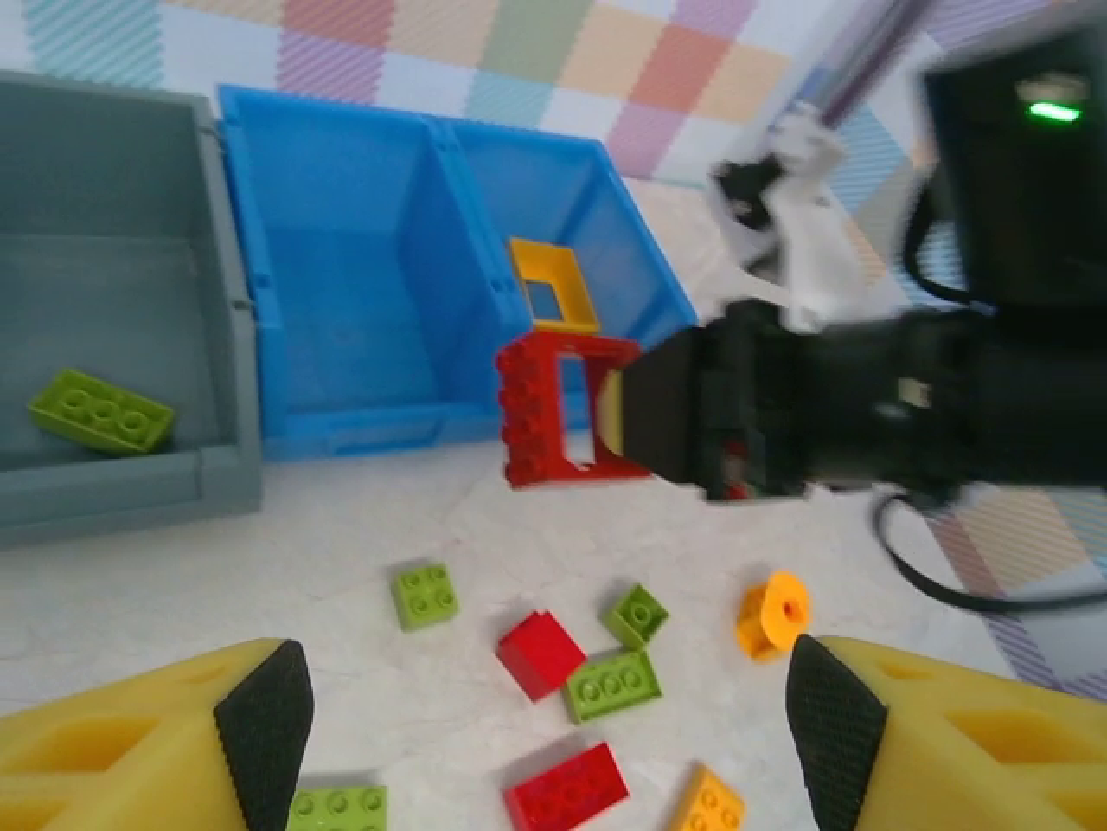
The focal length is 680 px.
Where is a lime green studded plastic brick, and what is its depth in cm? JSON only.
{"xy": [101, 416], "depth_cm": 38.5}
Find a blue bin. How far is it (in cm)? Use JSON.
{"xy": [377, 215], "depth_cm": 55.2}
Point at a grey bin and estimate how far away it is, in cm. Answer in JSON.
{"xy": [121, 264], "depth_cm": 46.1}
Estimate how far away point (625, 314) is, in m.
0.56
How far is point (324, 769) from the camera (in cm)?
34.9
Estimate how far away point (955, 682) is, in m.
0.07
